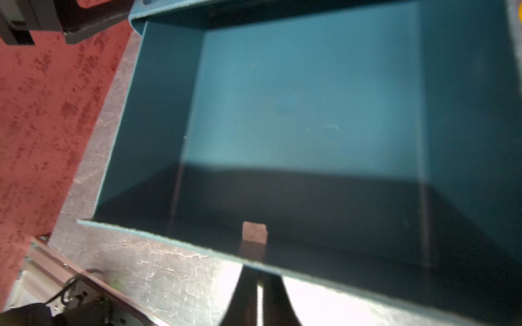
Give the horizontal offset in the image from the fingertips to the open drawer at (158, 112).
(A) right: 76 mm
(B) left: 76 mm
B
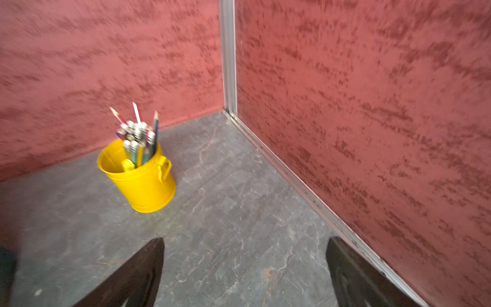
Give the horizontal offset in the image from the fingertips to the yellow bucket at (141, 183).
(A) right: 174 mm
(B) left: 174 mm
B
